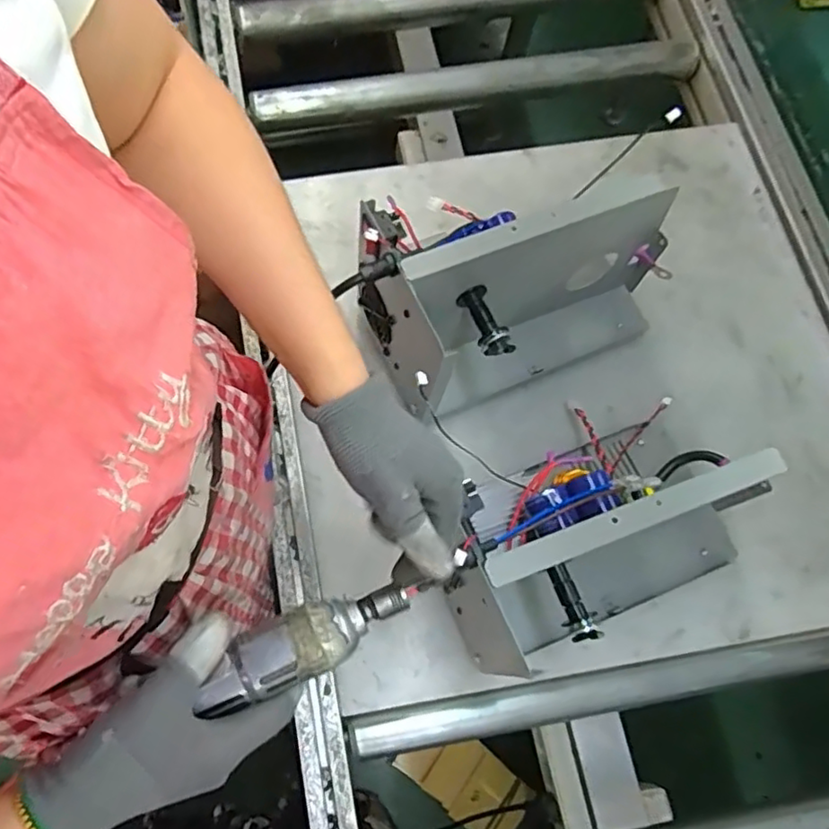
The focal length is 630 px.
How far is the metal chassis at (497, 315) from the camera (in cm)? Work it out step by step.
Edges: (358, 302), (676, 195)
Real span ≈ 31.9 cm
Span in pixels = √((676 − 358)² + (302 − 195)²) = 336 px
Depth = focal length × real span / span in pixels = 630 × 31.9 / 336 = 59.8 cm
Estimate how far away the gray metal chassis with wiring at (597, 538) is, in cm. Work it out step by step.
Edges: (667, 400), (472, 657)
Real span ≈ 26.8 cm
Span in pixels = √((667 − 472)² + (657 − 400)²) = 323 px
Depth = focal length × real span / span in pixels = 630 × 26.8 / 323 = 52.3 cm
